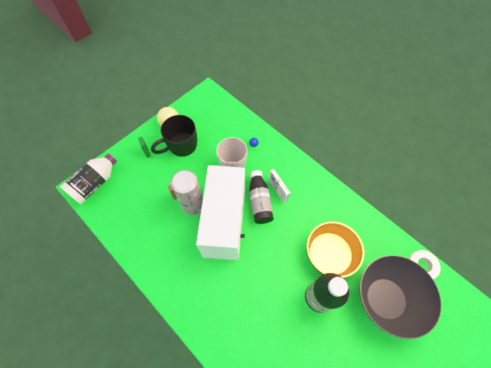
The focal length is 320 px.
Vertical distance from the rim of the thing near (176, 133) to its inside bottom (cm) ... 6.9
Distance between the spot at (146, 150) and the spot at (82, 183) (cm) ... 16.3
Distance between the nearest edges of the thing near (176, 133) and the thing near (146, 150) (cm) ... 1.2
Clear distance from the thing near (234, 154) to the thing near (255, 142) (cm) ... 5.0
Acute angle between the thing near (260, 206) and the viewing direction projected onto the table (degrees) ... 9
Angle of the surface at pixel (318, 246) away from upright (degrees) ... 90
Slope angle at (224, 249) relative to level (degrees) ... 88
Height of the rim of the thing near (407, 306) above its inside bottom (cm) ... 6.6
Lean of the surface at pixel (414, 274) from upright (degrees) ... 26
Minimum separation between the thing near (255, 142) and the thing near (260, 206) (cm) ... 8.4
